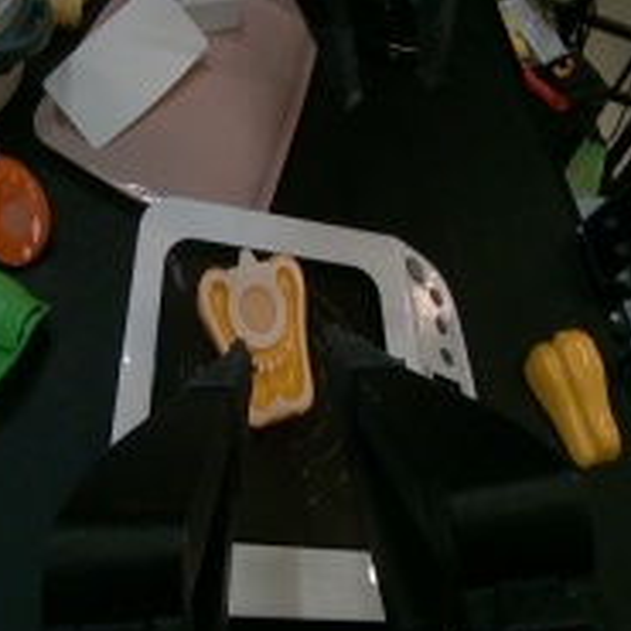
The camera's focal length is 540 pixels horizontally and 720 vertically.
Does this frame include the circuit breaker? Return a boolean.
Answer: False
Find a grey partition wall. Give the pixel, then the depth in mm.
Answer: I don't see the grey partition wall anywhere in the frame.
